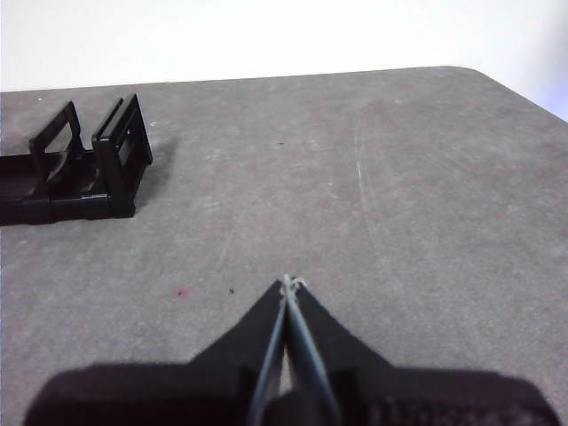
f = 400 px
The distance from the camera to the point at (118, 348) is 0.25 m.
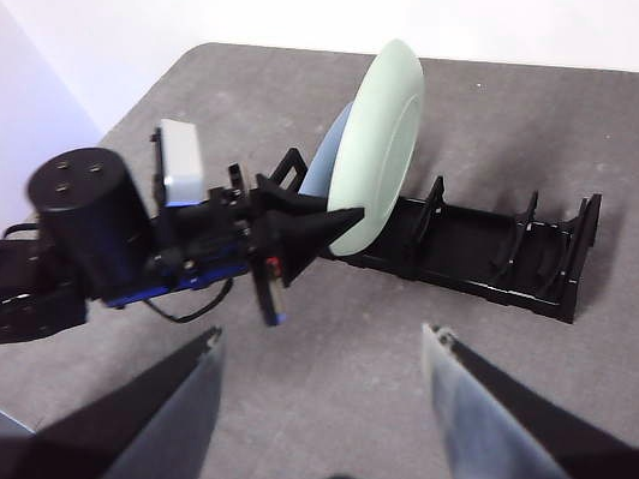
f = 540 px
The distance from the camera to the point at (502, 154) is 0.74 m.
